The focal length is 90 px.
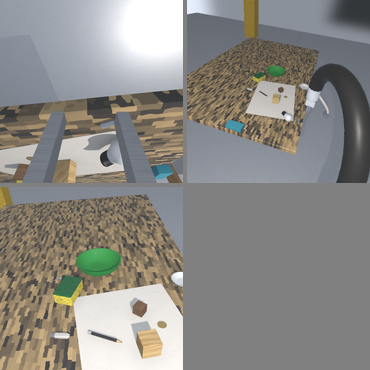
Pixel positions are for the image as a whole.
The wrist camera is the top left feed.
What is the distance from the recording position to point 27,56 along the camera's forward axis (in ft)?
2.263

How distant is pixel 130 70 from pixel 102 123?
2.433 ft

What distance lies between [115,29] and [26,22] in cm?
55.8

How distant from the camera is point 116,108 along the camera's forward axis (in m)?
0.133

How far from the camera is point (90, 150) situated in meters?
0.220

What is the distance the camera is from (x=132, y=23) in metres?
0.585

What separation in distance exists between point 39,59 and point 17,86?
375 millimetres

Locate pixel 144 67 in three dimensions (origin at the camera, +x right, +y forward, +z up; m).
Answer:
(0.440, 0.776, 0.195)

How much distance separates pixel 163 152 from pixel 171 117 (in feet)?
0.527

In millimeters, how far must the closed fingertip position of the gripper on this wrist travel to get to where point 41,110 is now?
84

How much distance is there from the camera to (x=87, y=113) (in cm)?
13.6

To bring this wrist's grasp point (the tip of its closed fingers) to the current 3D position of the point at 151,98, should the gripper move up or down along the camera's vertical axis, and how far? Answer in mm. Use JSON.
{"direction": "up", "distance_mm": 19}

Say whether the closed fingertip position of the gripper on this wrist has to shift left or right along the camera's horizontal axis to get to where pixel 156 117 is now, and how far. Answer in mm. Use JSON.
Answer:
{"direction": "right", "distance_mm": 104}

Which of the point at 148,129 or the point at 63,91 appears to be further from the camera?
the point at 63,91

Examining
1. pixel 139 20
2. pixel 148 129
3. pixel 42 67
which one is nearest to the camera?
pixel 148 129

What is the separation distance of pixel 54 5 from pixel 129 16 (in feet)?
1.435

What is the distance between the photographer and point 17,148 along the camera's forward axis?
202 mm

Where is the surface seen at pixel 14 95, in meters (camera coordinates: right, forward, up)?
(-0.755, 0.913, -0.037)

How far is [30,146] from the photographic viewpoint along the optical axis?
19.6 centimetres

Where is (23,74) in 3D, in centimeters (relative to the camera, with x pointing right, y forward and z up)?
(-57.2, 77.8, 14.3)

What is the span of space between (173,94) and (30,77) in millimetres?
933

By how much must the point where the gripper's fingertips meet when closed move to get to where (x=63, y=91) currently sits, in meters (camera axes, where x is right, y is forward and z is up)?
(-0.266, 0.791, 0.032)

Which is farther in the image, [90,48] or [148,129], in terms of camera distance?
[90,48]

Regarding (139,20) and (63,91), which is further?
(63,91)

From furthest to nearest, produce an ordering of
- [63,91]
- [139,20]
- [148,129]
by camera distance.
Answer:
[63,91] > [139,20] > [148,129]

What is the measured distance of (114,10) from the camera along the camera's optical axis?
1.785ft

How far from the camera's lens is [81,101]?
0.491 ft
